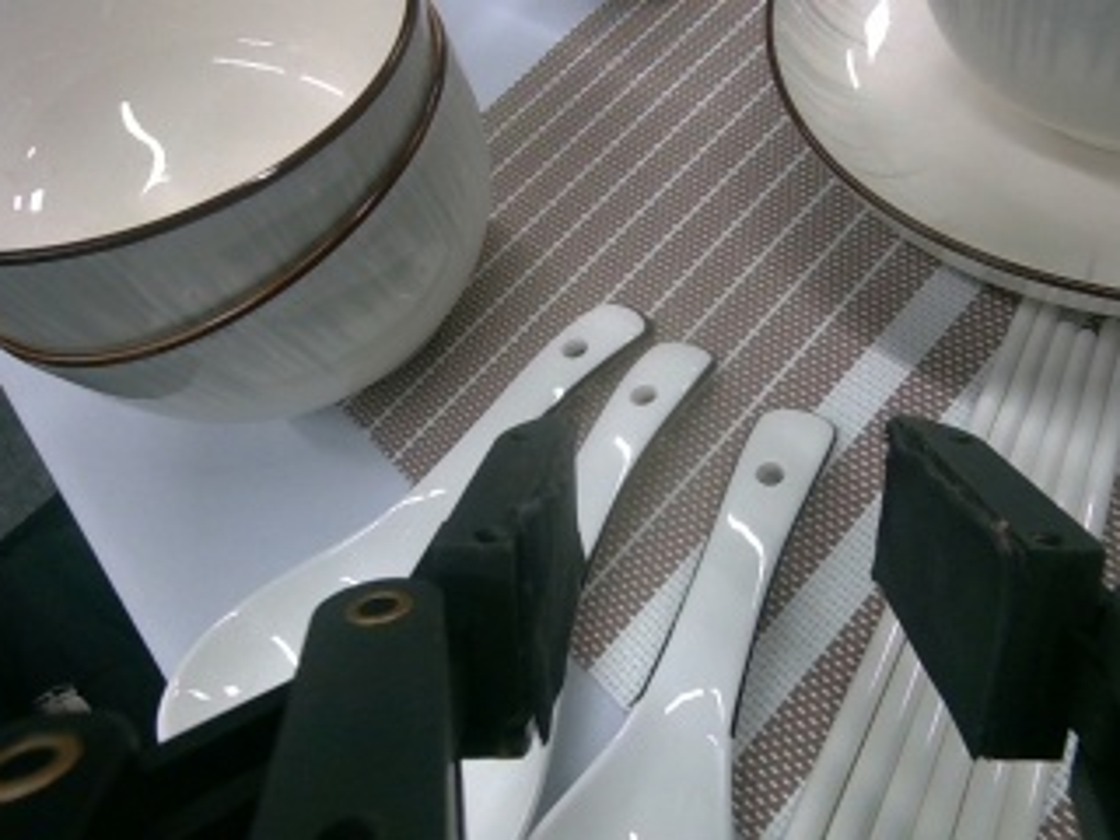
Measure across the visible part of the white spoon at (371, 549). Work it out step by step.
Physical span ~ 13.1 cm
Endpoints: (158, 730), (642, 321)
Span in pixels = sqrt((642 - 158)**2 + (730 - 321)**2) = 634 px
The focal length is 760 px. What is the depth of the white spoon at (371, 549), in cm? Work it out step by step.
Distance from the camera = focal length * physical span / span in pixels = 760 * 13.1 / 634 = 15.7 cm
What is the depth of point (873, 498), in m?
0.160
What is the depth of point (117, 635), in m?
0.343
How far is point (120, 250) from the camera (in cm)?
11.7
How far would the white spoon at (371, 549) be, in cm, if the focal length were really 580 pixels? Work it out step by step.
Distance from the camera = focal length * physical span / span in pixels = 580 * 13.1 / 634 = 12.0 cm
